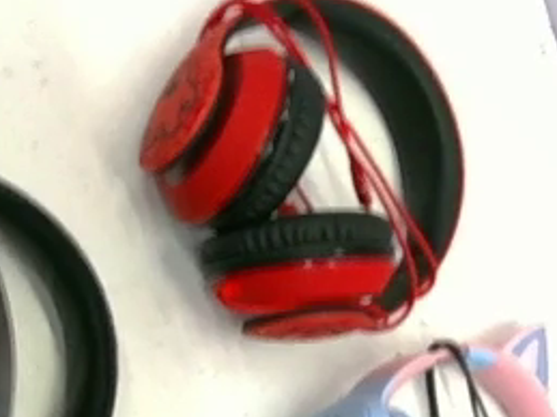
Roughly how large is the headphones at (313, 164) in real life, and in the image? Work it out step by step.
Real size ≈ 17.1 cm
Endpoints: (223, 5), (401, 319)
Size in the image = sqrt((401 - 223)^2 + (319 - 5)^2) = 361 px
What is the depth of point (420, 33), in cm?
50.2
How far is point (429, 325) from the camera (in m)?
0.488
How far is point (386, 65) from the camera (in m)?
0.456
